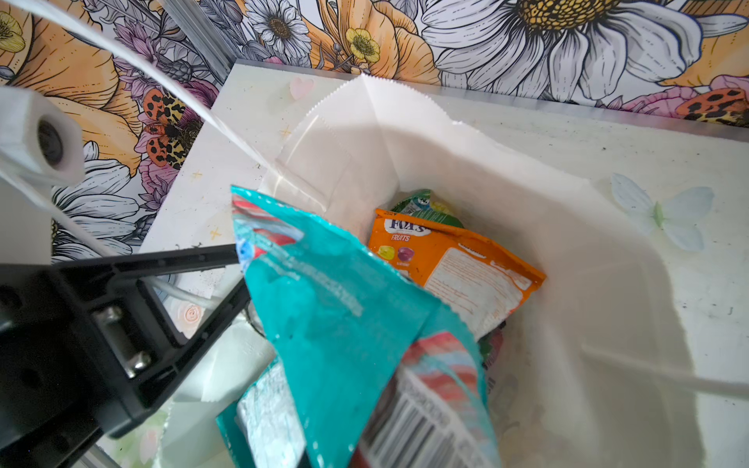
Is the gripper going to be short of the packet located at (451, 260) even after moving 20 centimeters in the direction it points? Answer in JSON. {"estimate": false}
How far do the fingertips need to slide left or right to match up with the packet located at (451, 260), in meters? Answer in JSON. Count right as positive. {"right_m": 0.059}
